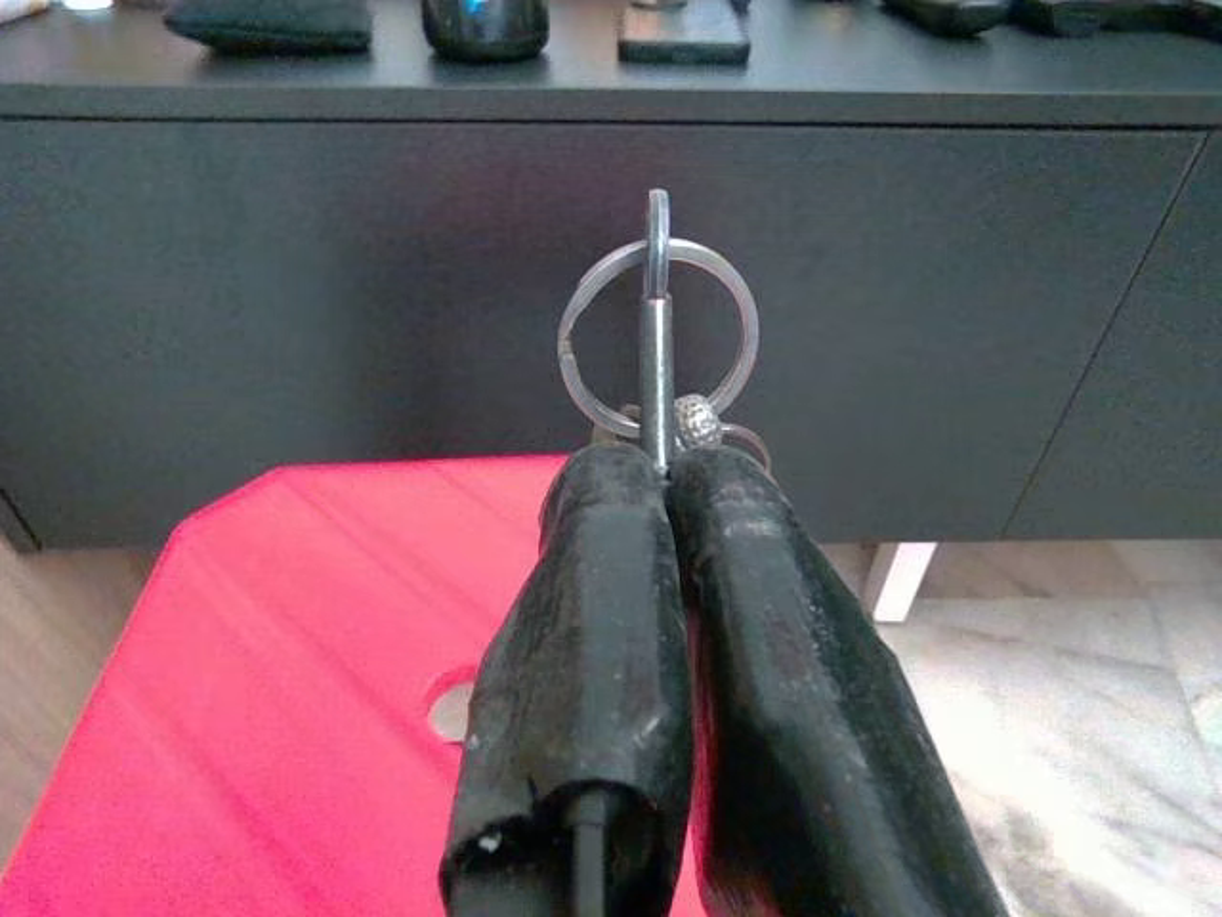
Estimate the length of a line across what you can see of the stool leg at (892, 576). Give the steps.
Physical size ≈ 5.1 cm
Edges: (871, 568), (919, 587)
Apparent size = √((919 - 871)² + (587 - 568)²) = 52 px
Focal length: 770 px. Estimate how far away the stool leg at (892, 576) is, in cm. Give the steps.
Distance from the camera = focal length × physical size / apparent size = 770 × 5.1 / 52 = 75.5 cm
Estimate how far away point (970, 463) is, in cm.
56.2
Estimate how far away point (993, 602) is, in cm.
86.1
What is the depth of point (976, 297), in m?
0.472
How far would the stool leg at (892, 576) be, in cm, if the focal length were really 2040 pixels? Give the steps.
Distance from the camera = focal length × physical size / apparent size = 2040 × 5.1 / 52 = 200.1 cm
